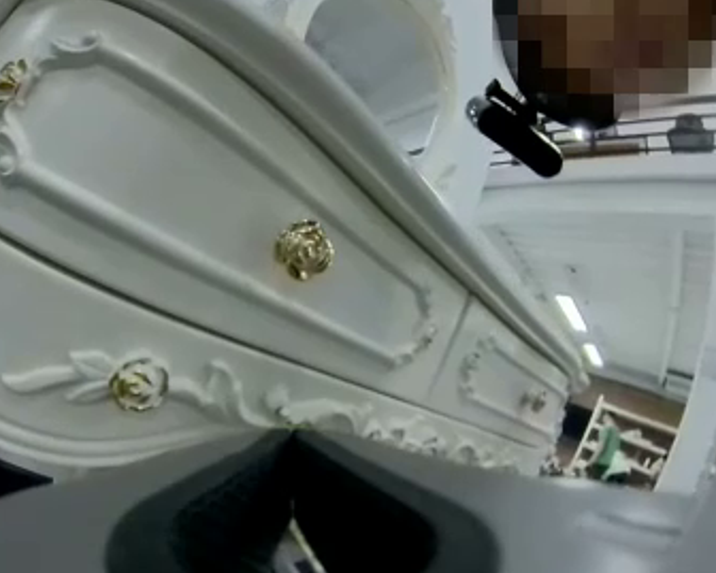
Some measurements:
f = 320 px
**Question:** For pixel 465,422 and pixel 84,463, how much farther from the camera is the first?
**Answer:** 0.239 metres, approximately.

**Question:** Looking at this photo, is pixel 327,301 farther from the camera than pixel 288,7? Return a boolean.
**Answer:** false

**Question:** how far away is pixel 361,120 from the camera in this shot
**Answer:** 0.166 metres, roughly.

